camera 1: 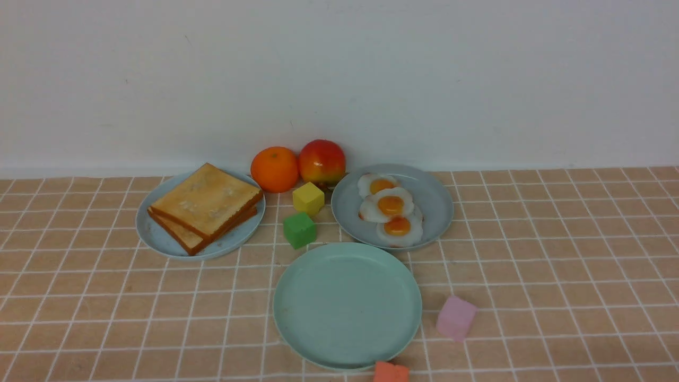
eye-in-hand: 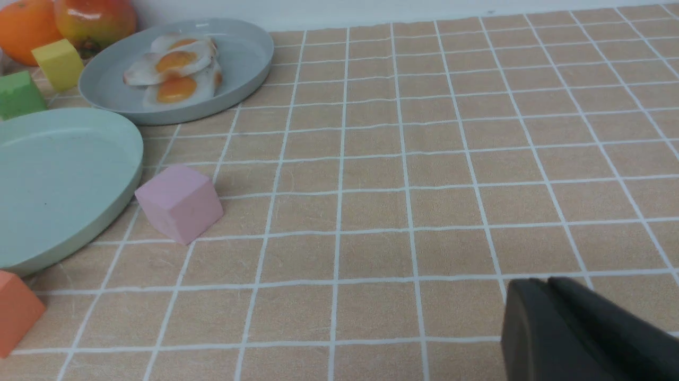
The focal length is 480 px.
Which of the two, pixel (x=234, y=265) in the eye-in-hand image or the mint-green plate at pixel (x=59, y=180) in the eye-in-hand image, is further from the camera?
the mint-green plate at pixel (x=59, y=180) in the eye-in-hand image
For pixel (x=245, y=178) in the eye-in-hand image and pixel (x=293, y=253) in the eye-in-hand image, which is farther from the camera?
pixel (x=245, y=178) in the eye-in-hand image
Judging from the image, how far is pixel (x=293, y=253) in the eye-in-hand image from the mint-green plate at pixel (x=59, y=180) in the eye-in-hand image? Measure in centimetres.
21.0cm
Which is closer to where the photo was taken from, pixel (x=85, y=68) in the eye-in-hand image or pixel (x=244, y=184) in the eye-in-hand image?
pixel (x=244, y=184) in the eye-in-hand image
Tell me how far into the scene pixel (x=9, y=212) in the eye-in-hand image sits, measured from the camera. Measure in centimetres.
35.4cm
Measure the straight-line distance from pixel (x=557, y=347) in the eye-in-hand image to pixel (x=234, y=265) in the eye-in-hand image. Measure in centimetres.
24.2cm
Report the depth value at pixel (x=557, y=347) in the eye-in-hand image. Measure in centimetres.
8.6cm
